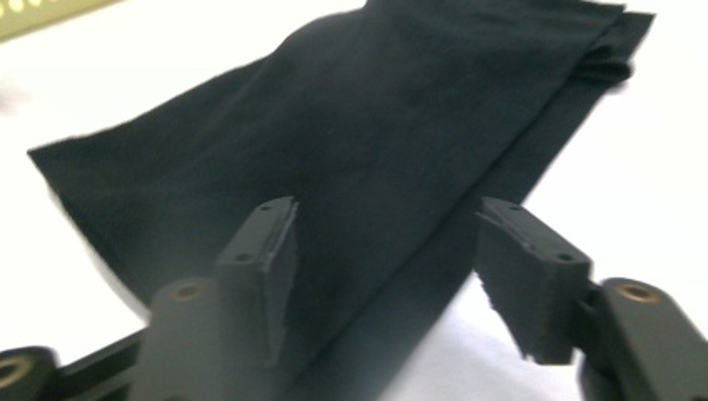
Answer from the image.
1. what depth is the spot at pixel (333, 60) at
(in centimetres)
About 22.6cm.
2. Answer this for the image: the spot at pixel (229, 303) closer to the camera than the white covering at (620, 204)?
Yes.
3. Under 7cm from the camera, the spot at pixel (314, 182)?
No.
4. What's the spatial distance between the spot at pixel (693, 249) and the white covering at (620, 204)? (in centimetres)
They're about 2.8cm apart.
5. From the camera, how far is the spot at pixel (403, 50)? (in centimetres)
Looks like 22.6cm.
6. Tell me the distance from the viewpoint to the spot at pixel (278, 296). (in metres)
Around 0.077m.
